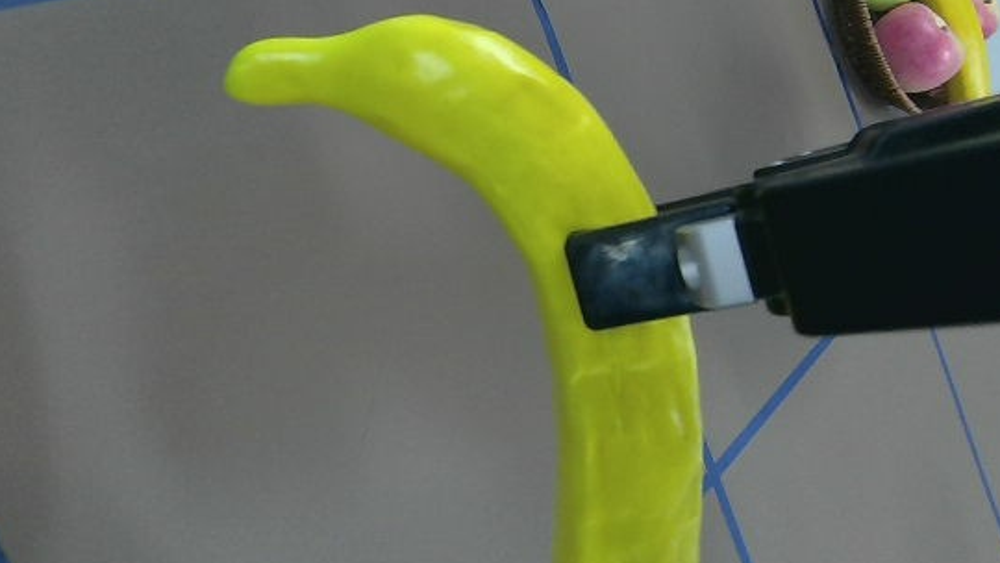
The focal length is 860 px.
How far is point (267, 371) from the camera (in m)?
0.380
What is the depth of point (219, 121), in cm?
39.0
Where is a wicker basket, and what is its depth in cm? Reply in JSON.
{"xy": [854, 21], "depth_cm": 81.9}
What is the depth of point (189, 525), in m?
0.345
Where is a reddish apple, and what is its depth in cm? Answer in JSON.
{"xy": [921, 49], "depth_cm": 79.1}
